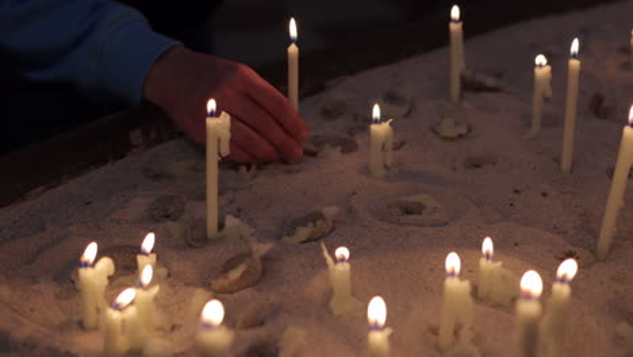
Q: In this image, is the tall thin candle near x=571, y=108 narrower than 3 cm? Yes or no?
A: yes
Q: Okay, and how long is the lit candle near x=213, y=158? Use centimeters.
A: 13.6
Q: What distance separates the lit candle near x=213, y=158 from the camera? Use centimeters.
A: 111.8
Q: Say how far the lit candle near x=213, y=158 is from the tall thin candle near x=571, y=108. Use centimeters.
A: 39.9
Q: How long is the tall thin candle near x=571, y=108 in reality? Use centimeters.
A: 14.4
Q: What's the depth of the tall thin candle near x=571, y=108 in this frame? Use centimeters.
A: 123.7
